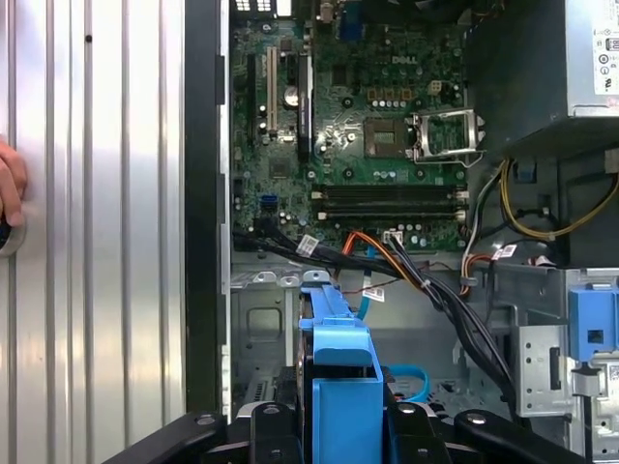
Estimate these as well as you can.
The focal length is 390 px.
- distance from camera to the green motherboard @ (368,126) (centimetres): 39.9
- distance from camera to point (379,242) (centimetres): 38.0
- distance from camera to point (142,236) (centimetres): 40.6
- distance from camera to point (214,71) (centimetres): 23.9
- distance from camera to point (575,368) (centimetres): 25.6
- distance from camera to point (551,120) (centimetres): 27.9
